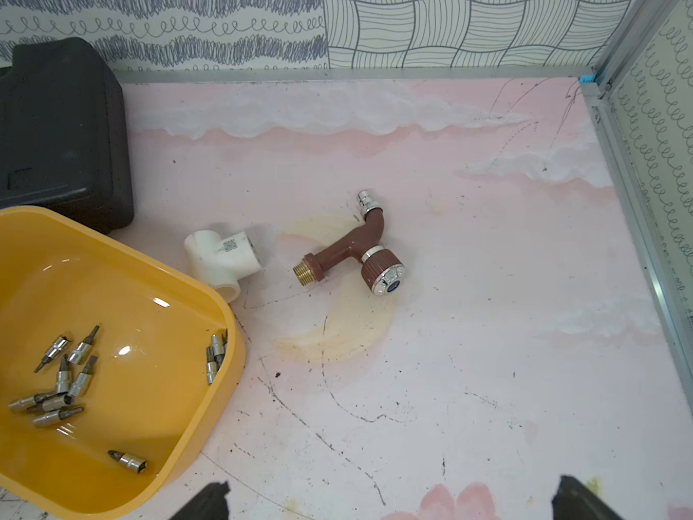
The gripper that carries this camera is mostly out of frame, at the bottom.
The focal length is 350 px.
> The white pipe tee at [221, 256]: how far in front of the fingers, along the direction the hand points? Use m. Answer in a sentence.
Moving straight along its axis, the tool tip reaches the level of the white pipe tee at [221, 256] after 0.232 metres.
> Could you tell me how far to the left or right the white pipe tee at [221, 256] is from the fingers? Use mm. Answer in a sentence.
The side offset from the fingertips to the white pipe tee at [221, 256] works out to 153 millimetres left.
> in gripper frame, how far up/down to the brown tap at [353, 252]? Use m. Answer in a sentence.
In the tool frame, the vertical correction needed to align with the brown tap at [353, 252] is 0.024 metres down.
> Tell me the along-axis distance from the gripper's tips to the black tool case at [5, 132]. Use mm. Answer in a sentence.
The approach-axis offset between the TCP and the black tool case at [5, 132] is 270 millimetres.
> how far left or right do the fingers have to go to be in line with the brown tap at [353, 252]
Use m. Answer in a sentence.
The arm's lateral step to align the jaws with the brown tap at [353, 252] is 0.036 metres left.
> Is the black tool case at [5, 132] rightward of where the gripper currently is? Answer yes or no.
No.
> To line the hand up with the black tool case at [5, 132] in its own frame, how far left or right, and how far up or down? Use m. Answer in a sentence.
The alignment correction needed for the black tool case at [5, 132] in the gripper's frame is 0.342 metres left and 0.076 metres up.
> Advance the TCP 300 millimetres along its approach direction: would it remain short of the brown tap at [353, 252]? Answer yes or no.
No.
